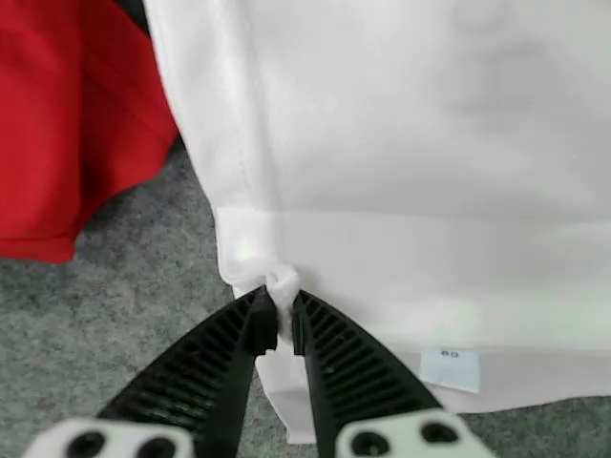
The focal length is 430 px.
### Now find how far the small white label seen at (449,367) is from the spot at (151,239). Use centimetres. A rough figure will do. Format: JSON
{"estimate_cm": 10}

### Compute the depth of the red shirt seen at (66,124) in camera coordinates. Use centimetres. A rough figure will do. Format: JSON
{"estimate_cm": 9}

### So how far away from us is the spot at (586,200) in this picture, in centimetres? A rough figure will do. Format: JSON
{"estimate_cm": 12}

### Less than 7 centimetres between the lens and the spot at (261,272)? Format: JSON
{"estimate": false}

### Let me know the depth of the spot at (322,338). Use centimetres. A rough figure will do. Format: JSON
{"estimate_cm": 11}

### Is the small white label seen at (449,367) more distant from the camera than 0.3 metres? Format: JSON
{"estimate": false}

